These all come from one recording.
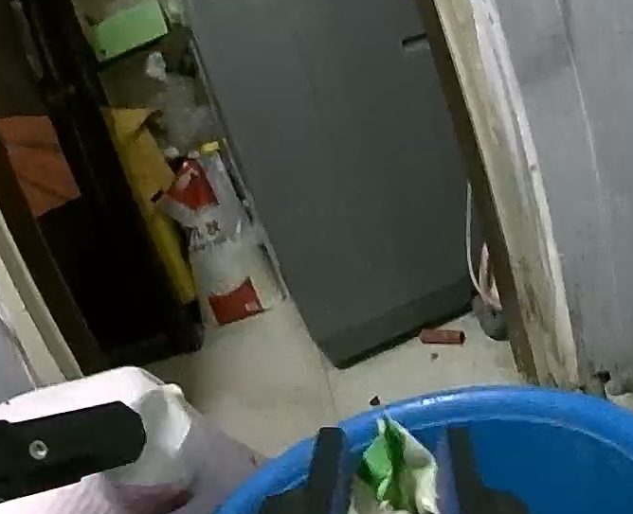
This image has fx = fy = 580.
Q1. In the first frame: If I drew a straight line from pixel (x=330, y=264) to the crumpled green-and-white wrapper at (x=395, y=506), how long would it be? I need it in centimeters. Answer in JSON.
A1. {"estimate_cm": 104.1}

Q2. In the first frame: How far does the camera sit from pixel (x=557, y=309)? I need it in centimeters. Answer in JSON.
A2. {"estimate_cm": 82.3}

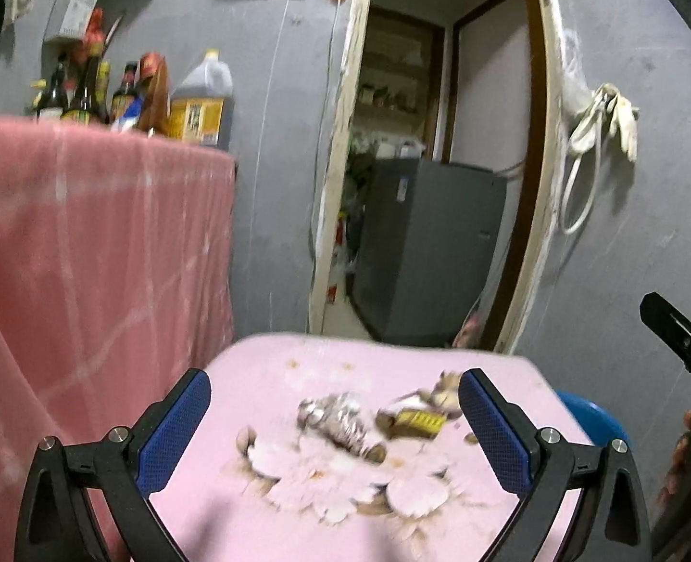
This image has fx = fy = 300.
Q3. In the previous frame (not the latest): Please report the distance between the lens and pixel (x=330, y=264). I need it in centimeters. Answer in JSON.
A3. {"estimate_cm": 116.1}

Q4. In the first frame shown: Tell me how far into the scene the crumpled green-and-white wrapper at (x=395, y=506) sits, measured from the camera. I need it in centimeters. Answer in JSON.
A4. {"estimate_cm": 12.1}

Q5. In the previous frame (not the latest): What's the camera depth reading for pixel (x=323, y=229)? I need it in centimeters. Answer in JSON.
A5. {"estimate_cm": 113.6}

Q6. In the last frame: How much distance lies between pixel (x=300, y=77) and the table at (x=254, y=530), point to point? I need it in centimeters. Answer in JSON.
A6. {"estimate_cm": 76.4}

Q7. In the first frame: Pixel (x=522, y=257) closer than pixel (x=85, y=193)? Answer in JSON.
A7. {"estimate": true}

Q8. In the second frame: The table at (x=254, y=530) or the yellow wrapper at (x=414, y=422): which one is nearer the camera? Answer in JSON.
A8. {"estimate": "table"}

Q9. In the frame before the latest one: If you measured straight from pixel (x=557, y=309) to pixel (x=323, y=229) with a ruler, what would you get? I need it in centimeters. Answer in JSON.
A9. {"estimate_cm": 48.7}

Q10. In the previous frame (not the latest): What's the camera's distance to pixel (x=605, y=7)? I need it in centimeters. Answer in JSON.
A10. {"estimate_cm": 57.6}

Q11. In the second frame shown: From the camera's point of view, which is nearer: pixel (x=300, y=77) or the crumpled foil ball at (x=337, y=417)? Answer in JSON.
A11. {"estimate": "crumpled foil ball at (x=337, y=417)"}

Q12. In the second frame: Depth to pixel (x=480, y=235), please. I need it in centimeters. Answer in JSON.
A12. {"estimate_cm": 121.2}

